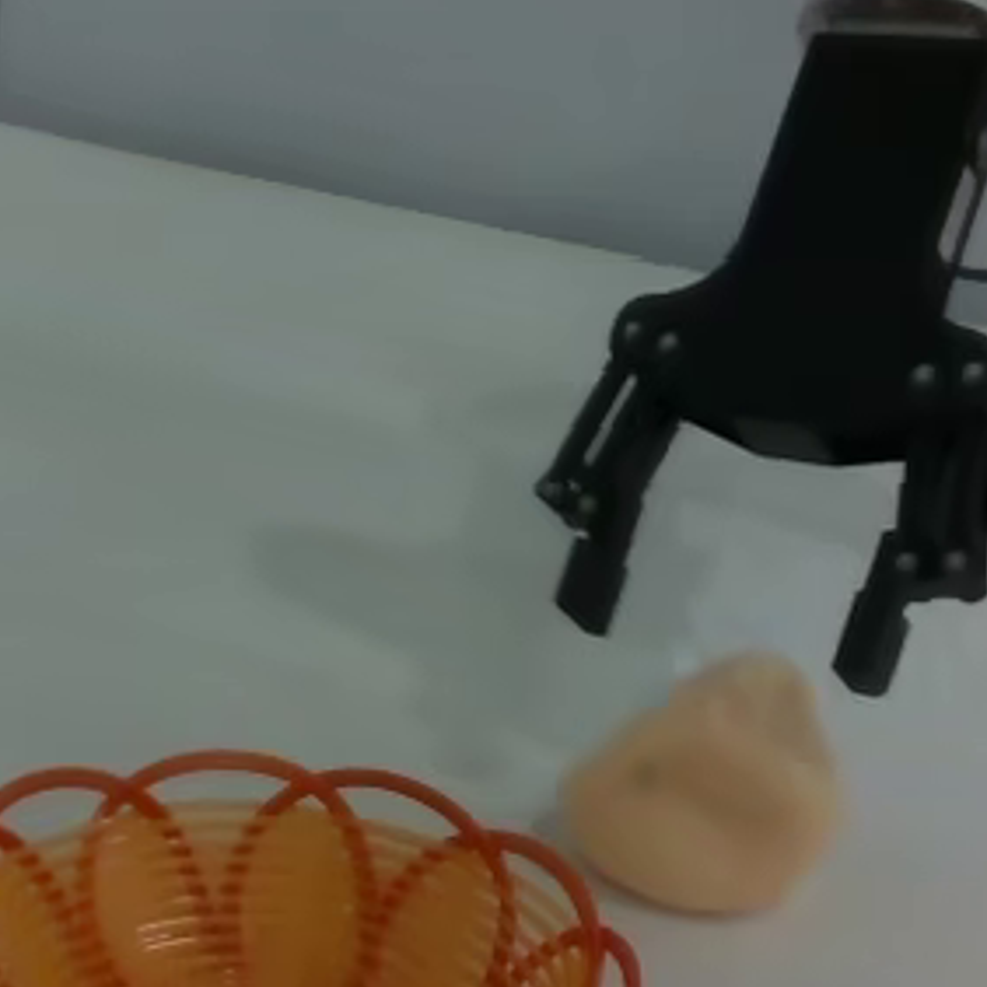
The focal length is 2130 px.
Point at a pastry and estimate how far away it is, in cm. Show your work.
Position in the image: (708, 796)
Edge pixels: (618, 886), (817, 715)
Apparent size = sqrt((817 - 618)^2 + (886 - 715)^2) = 262 px
Actual size ≈ 5.9 cm
Distance from the camera = focal length * actual size / apparent size = 2130 * 5.9 / 262 = 48.0 cm
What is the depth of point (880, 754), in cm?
56.7
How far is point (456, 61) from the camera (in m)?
0.925
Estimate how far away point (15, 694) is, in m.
0.531
